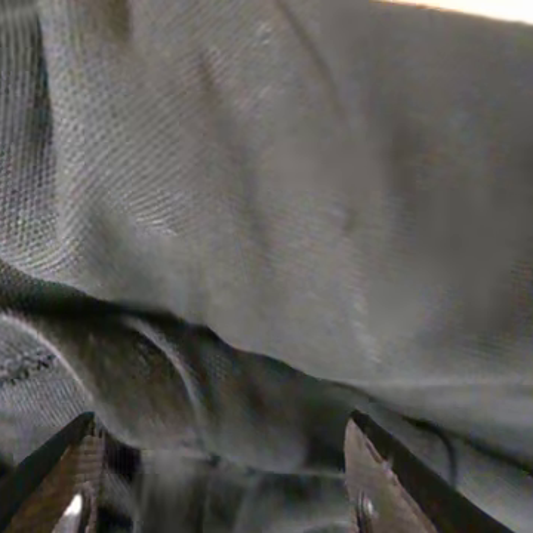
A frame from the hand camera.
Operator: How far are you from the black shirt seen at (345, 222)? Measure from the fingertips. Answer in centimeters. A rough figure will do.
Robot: 5 cm.
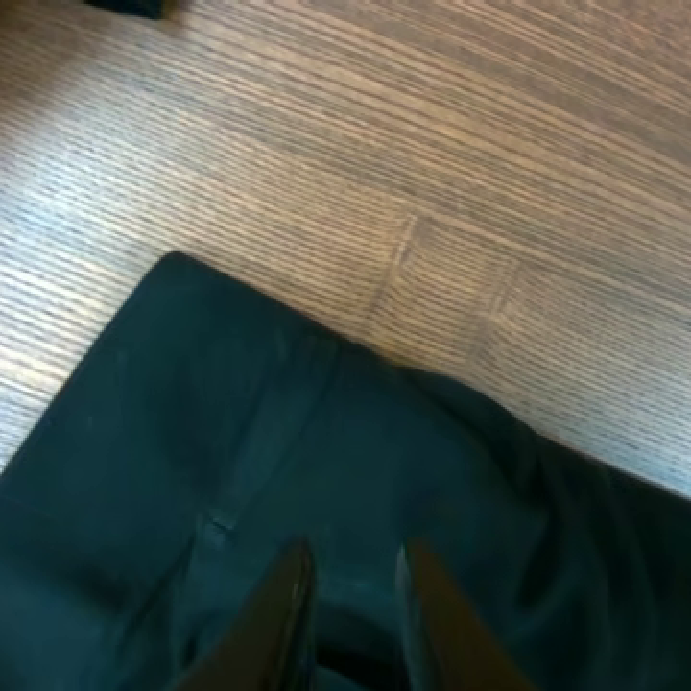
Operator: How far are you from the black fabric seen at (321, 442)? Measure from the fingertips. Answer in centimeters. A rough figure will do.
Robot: 10 cm.
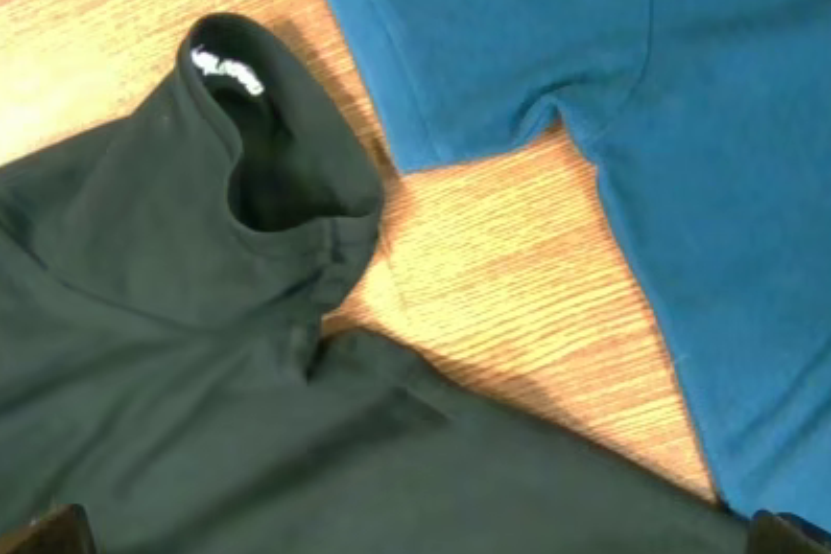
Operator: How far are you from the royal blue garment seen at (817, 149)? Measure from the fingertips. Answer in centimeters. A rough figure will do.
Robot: 27 cm.
